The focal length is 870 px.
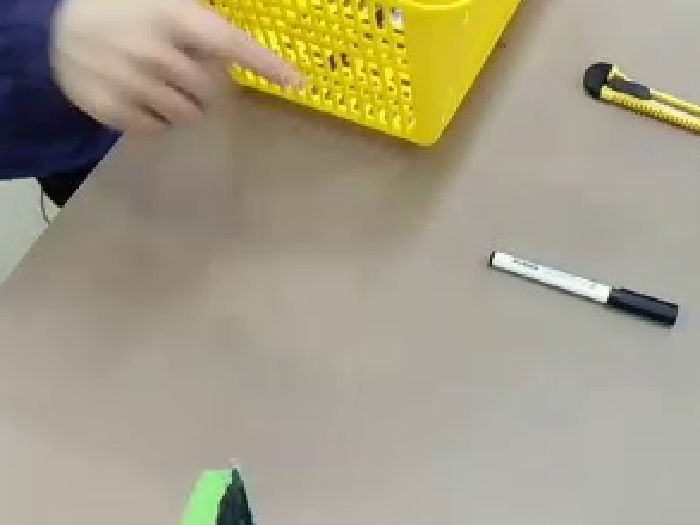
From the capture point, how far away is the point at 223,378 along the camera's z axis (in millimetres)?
574

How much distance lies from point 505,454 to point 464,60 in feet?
0.926

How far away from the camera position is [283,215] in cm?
64.1

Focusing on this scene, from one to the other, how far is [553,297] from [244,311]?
215 millimetres

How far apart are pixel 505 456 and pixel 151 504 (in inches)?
8.90

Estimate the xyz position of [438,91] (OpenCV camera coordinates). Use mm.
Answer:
(61, -119, 591)

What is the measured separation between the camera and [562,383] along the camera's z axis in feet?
1.816

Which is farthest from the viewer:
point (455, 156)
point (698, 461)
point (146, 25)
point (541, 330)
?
point (455, 156)

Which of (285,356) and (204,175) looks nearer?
(285,356)

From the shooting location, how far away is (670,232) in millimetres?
607

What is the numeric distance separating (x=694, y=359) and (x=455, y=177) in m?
0.223

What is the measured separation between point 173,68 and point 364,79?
16.2cm

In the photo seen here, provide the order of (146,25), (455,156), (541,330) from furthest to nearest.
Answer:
(455,156), (541,330), (146,25)

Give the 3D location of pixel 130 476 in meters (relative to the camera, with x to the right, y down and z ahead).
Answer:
(-0.144, 0.140, 0.542)

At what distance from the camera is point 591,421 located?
53.6 cm

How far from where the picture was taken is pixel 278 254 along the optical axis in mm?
625

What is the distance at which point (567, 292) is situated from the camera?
0.589 metres

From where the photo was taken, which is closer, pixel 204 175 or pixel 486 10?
pixel 486 10

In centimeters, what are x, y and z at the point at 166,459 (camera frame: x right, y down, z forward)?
(-12.1, 12.9, 54.7)

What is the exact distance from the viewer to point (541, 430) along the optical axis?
53.7 cm

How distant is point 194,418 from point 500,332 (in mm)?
212

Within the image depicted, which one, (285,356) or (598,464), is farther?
(285,356)

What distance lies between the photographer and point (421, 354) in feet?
1.879
